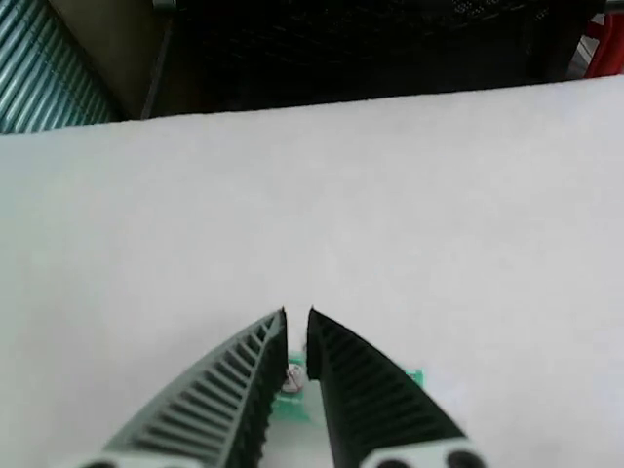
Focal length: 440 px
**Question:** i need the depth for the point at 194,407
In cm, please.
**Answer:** 9.1 cm

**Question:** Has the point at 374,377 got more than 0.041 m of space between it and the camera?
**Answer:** Yes

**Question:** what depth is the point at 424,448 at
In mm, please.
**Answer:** 77 mm

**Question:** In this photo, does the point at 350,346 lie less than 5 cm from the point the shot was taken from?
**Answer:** No

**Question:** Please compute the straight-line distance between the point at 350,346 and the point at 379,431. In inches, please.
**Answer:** 1.2 in

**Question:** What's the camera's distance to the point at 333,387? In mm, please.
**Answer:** 99 mm

